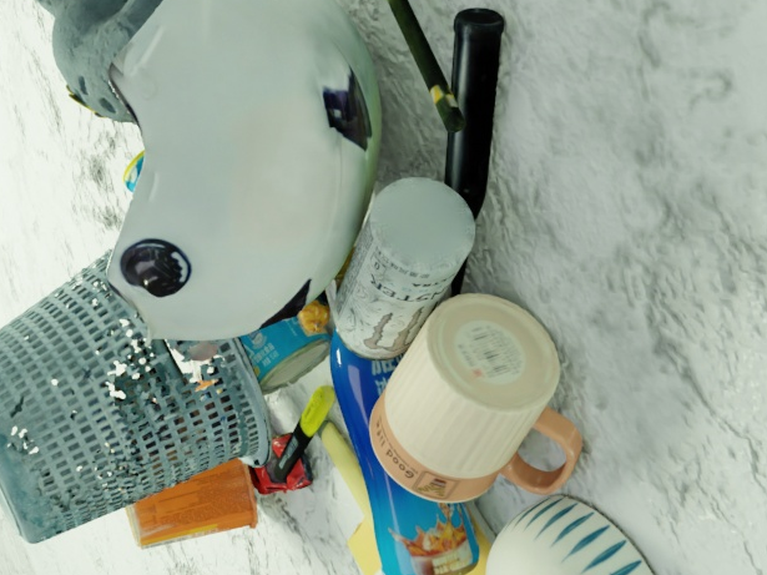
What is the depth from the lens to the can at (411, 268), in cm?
67.4
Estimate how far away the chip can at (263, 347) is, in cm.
90.4
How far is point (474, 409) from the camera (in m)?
0.623
